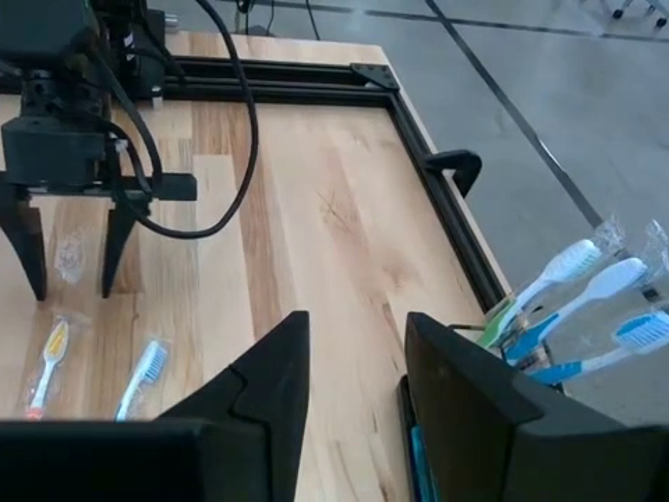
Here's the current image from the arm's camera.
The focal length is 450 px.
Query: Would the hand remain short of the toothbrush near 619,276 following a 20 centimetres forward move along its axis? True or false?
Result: False.
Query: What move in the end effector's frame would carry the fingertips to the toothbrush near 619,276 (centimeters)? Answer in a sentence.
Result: You'd move 15.5 centimetres to the right, 4.3 centimetres down and 13.0 centimetres forward.
